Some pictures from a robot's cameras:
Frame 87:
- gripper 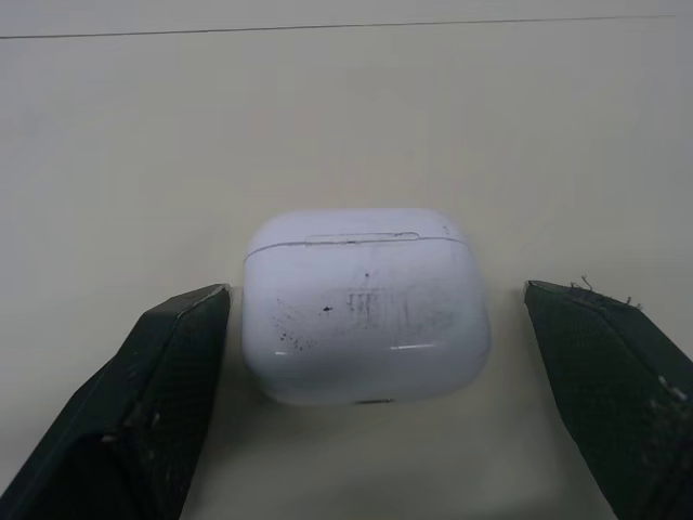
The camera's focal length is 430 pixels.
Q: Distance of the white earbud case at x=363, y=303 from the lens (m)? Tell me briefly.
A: Roughly 0.081 meters.
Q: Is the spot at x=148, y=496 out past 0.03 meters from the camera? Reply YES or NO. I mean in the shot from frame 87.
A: YES
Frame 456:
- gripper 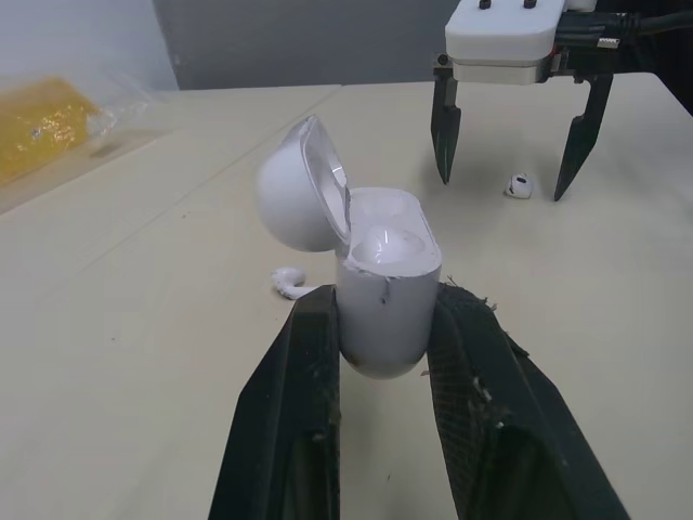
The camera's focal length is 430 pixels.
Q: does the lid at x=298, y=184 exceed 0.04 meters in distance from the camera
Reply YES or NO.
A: YES
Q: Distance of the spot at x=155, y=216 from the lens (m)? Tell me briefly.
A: I'd say 0.323 meters.
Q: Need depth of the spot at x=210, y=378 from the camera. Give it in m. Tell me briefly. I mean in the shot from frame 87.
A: Maybe 0.084 meters.
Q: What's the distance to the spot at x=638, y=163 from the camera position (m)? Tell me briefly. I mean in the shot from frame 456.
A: Looks like 0.300 meters.
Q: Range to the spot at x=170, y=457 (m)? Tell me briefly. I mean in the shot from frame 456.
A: I'd estimate 0.156 meters.
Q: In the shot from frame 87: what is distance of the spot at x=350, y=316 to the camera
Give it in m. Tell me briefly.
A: It's roughly 0.080 meters from the lens.
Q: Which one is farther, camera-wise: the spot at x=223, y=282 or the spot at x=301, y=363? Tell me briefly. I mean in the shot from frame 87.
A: The spot at x=223, y=282 is deeper.
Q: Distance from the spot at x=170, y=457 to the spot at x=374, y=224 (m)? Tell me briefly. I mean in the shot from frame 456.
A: Roughly 0.128 meters.
